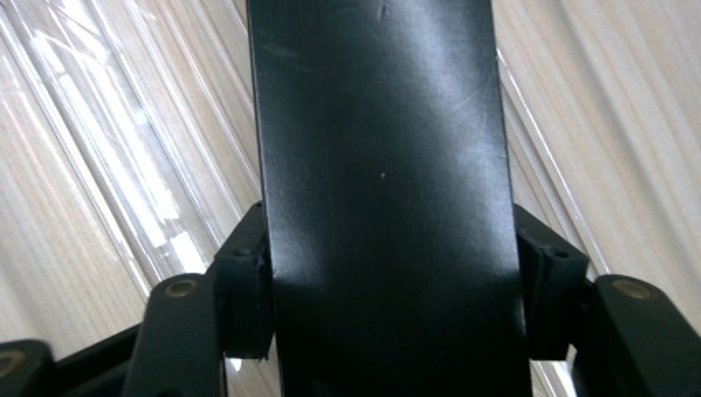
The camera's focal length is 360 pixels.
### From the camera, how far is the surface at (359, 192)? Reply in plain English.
Roughly 72 mm.

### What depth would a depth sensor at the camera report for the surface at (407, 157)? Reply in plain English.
Looks like 73 mm.

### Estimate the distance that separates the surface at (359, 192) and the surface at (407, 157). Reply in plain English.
The distance is about 12 mm.

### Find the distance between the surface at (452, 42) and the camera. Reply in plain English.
75 mm or so.

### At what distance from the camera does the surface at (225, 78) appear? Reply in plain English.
128 mm from the camera.

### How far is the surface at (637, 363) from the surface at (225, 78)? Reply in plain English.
That's roughly 133 mm.

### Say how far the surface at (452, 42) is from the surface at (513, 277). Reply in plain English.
They're about 50 mm apart.

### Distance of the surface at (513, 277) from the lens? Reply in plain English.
Roughly 71 mm from the viewpoint.

